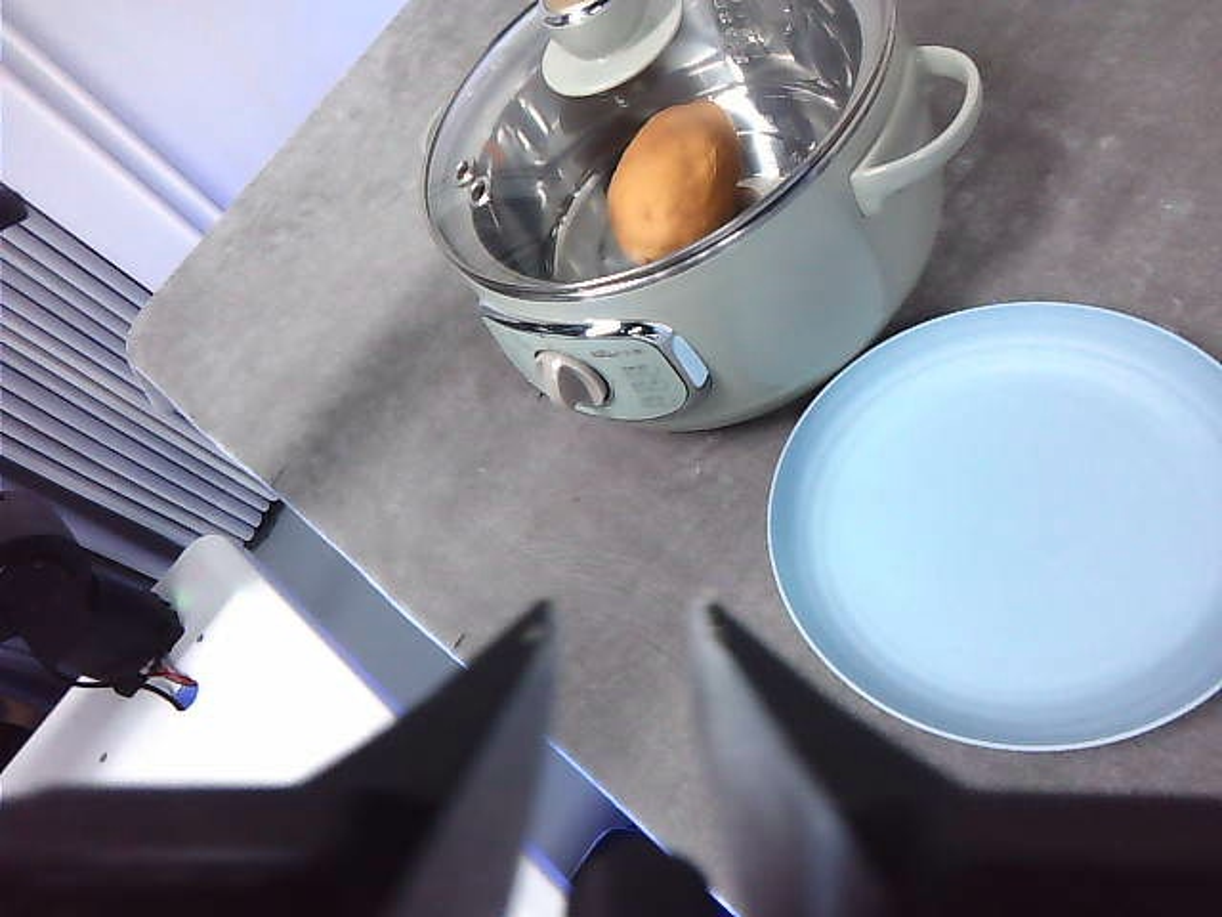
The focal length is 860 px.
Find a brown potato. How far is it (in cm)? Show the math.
Position in the image: (673, 195)
Edges: (609, 210), (737, 146)
Apparent size = √((737 - 609)² + (210 - 146)²) = 143 px
Physical size ≈ 7.3 cm
Distance = focal length × physical size / apparent size = 860 × 7.3 / 143 = 43.9 cm
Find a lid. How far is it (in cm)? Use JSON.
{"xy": [524, 153], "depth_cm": 49.3}
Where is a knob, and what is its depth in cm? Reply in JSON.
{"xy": [569, 383], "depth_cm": 40.3}
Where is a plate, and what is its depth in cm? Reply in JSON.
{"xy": [995, 507], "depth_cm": 37.6}
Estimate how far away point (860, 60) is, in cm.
36.2
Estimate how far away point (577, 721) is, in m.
0.422
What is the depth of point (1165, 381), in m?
0.364
